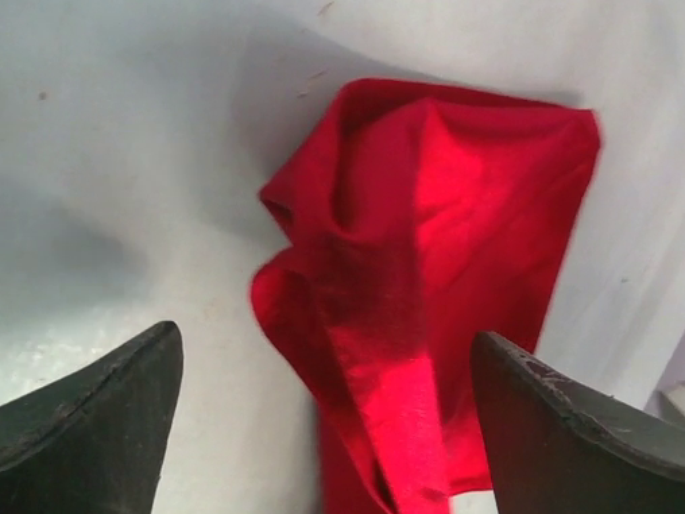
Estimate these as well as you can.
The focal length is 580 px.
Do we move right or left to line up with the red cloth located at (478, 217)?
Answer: right
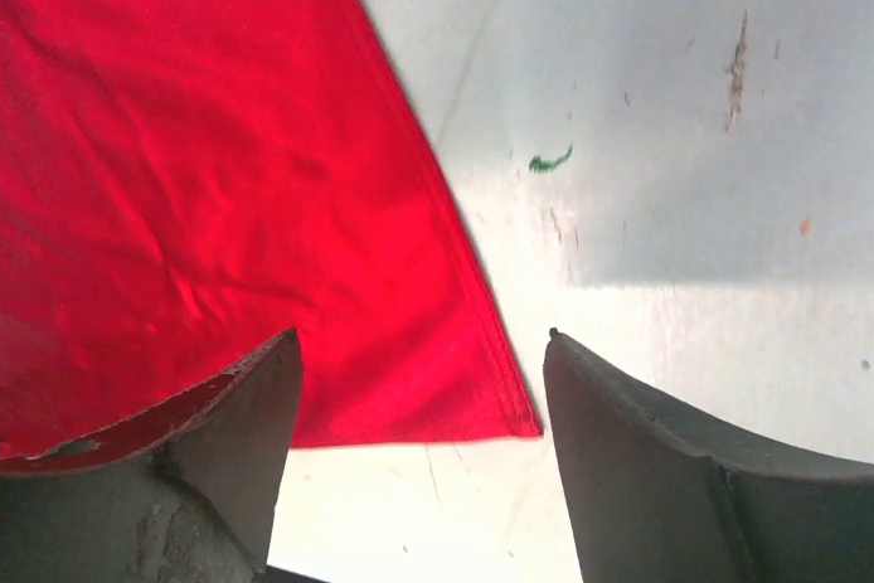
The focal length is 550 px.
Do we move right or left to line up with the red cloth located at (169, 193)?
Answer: left
